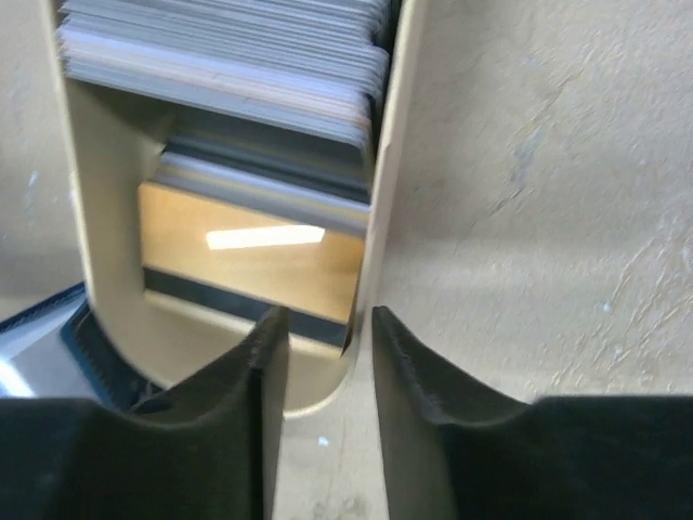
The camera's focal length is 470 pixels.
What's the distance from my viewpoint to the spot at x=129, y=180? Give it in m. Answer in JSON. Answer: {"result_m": 0.166}
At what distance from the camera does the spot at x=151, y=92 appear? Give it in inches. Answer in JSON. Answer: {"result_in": 5.0}
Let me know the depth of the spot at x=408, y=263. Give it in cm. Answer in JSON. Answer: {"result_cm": 18.3}
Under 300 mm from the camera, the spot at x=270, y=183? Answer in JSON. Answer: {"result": true}
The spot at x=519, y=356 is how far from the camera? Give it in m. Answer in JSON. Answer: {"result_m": 0.188}
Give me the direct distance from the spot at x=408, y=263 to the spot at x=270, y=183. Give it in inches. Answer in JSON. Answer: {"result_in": 2.4}
